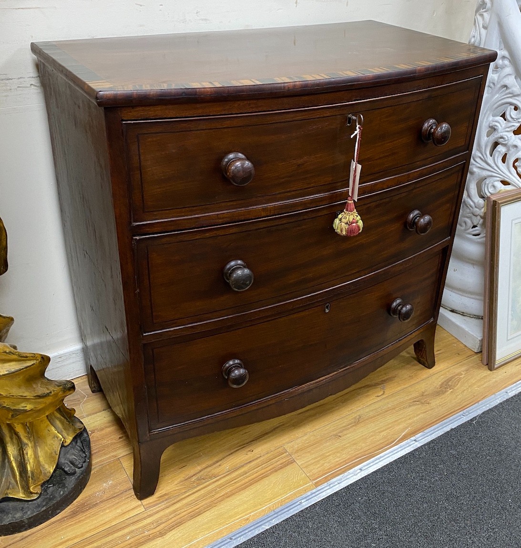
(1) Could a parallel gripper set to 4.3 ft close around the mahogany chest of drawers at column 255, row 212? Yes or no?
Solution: Yes
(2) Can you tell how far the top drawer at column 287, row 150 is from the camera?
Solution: About 5.5 ft
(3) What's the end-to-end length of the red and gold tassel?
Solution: About 0.8 ft
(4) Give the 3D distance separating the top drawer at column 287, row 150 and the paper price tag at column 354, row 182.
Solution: About 0.6 ft
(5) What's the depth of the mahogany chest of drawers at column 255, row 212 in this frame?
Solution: About 5.6 ft
